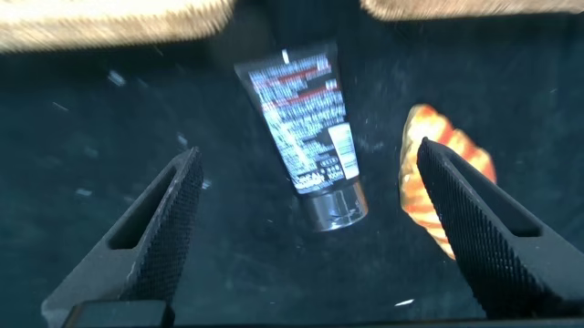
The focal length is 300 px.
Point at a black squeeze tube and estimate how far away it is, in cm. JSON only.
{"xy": [306, 137], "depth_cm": 20.3}
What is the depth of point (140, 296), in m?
0.071
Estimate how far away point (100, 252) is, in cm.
7.4
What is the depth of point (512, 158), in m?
0.293
